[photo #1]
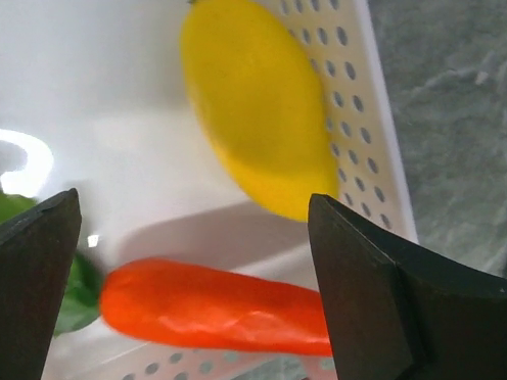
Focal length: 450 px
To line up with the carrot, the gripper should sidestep left.
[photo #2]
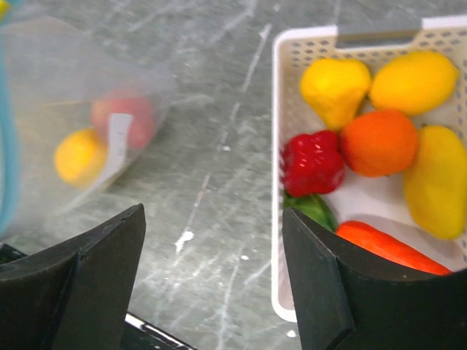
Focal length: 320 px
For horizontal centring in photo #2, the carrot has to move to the left.
